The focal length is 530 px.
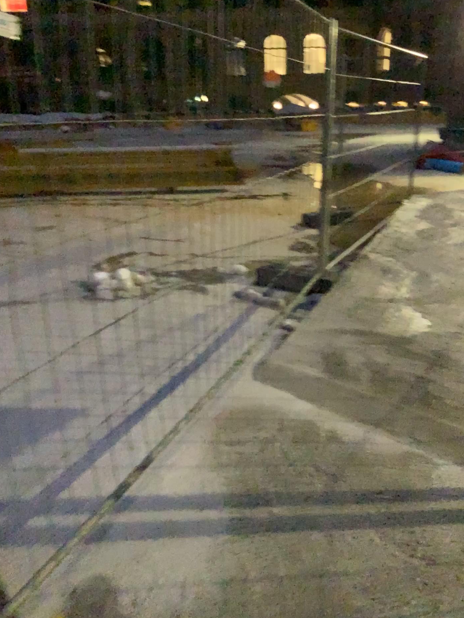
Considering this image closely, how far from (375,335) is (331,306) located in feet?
1.80

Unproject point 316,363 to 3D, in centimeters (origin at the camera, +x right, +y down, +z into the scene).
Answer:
(48, 31, 301)

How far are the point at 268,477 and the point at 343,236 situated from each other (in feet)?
10.6

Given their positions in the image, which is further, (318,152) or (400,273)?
(400,273)

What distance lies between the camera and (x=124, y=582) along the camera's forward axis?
166 cm

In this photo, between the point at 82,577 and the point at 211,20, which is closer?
the point at 82,577

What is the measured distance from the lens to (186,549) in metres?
1.78

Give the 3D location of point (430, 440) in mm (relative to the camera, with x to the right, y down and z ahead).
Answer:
(871, 576, 2329)

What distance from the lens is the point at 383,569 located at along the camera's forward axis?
170 centimetres

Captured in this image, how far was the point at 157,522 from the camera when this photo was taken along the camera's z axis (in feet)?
6.20

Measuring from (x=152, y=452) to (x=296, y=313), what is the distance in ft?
5.59

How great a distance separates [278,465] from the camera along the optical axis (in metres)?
2.20

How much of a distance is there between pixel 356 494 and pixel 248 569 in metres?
0.55

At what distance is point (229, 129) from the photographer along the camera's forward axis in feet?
7.77

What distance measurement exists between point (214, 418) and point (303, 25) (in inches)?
95.5

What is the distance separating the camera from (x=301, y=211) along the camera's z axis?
360 cm

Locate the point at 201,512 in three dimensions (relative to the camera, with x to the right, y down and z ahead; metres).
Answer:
(-0.11, 0.75, 1.95)

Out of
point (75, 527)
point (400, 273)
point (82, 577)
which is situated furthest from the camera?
point (400, 273)

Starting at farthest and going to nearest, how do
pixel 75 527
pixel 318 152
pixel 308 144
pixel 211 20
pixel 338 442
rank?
pixel 318 152 → pixel 308 144 → pixel 338 442 → pixel 211 20 → pixel 75 527

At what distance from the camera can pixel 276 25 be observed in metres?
2.79

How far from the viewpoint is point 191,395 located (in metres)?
2.75

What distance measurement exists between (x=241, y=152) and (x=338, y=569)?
1.83 m

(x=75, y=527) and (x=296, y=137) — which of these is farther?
(x=296, y=137)
